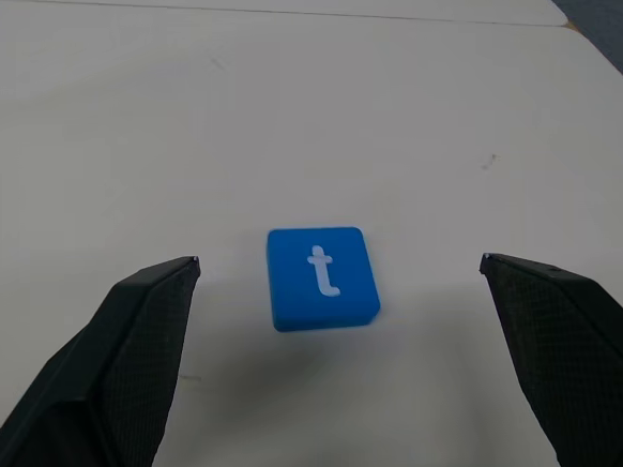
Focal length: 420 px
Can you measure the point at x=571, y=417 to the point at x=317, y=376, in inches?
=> Approximately 2.6 inches.
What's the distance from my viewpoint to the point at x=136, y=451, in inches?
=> Approximately 2.6 inches.
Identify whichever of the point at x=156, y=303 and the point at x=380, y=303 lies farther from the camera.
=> The point at x=380, y=303.
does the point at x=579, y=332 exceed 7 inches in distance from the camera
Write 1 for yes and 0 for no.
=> 0
